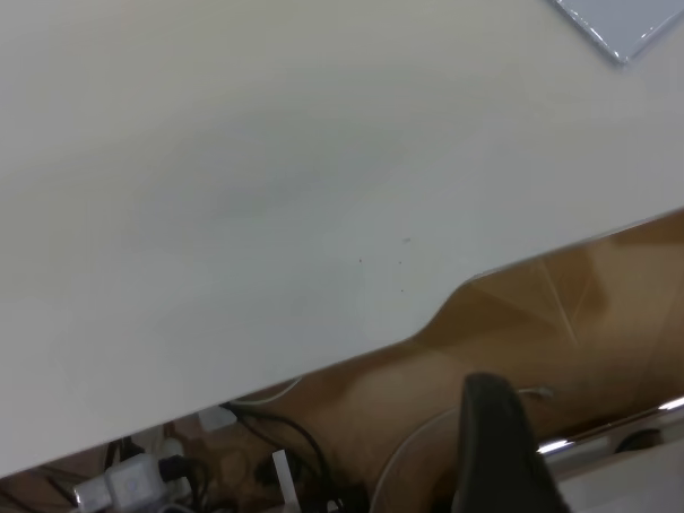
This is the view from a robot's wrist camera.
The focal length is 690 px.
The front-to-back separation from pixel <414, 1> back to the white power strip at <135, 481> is 0.747 m.
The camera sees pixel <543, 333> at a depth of 1.323 m.
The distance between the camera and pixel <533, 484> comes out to 0.090 m.
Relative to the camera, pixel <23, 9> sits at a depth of 0.475 m.
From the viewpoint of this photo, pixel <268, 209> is 0.445 m away.
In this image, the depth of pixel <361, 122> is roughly 0.457 m.
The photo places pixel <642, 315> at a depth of 1.322 m.
